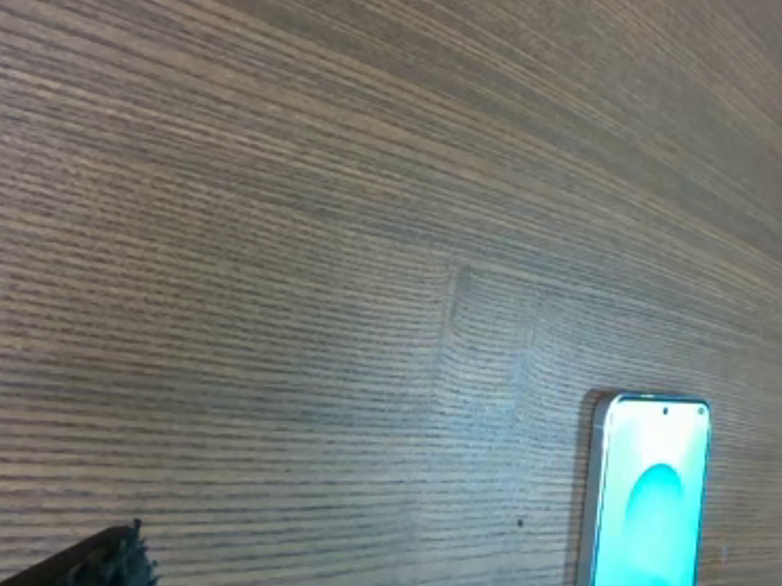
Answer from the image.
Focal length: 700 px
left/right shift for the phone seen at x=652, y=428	Right 0.062 meters.
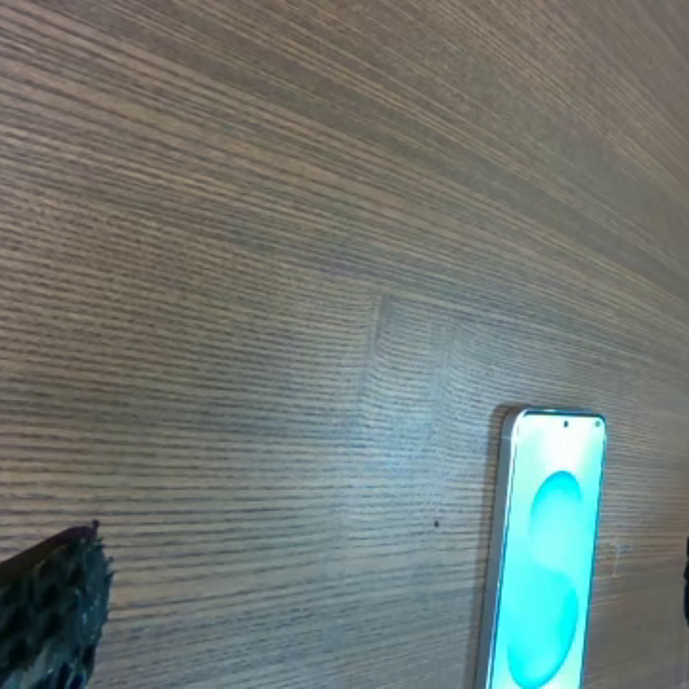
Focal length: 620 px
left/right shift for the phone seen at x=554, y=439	Right 0.062 meters.
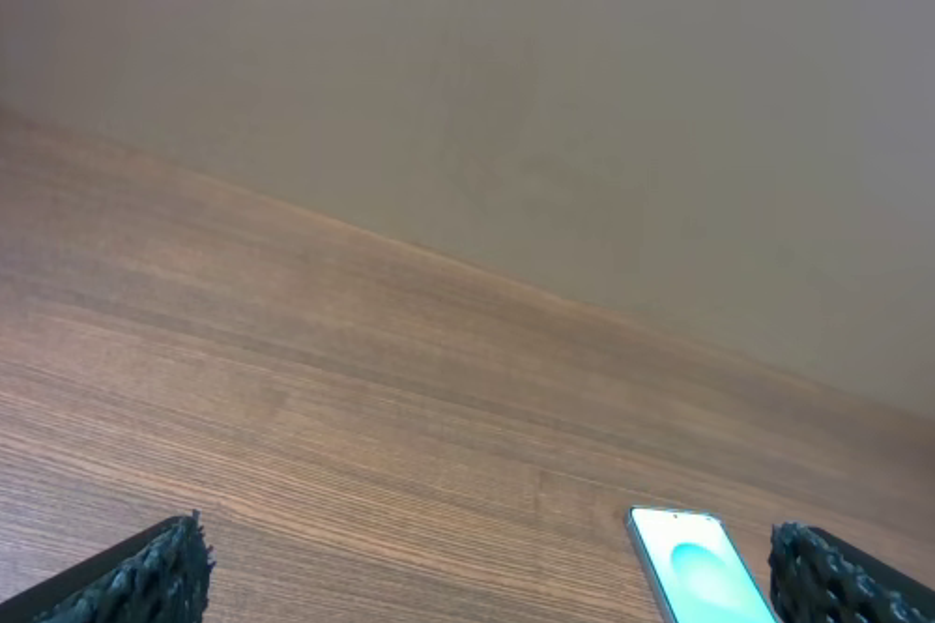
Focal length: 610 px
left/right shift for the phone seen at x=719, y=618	Right 0.117 meters.
